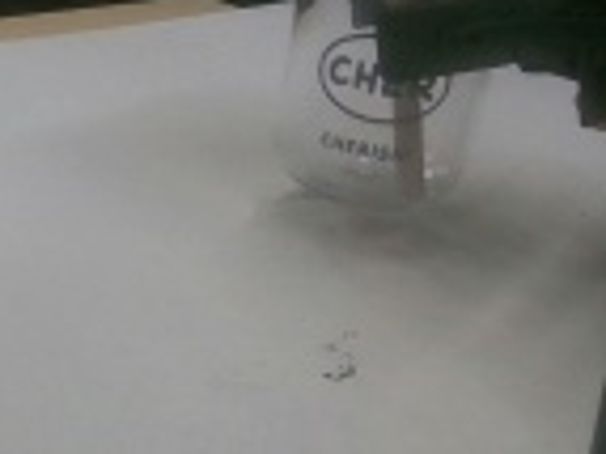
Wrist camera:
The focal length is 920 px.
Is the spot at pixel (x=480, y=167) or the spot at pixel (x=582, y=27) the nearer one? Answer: The spot at pixel (x=582, y=27).
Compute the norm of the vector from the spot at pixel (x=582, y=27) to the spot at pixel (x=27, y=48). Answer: 0.295 m.
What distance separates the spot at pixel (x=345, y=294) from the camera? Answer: 0.325 m.
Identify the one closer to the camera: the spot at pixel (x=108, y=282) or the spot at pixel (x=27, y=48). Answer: The spot at pixel (x=108, y=282).
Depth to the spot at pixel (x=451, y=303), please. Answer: 0.339 m.
